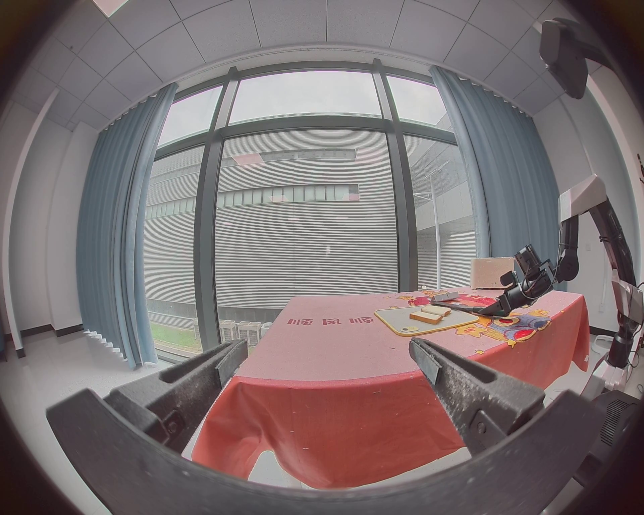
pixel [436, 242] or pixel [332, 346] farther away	Pixel [436, 242]
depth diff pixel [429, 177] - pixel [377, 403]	97 centimeters
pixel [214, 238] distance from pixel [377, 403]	136 centimeters
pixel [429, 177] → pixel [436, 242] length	51 centimeters
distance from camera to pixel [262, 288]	118 centimeters
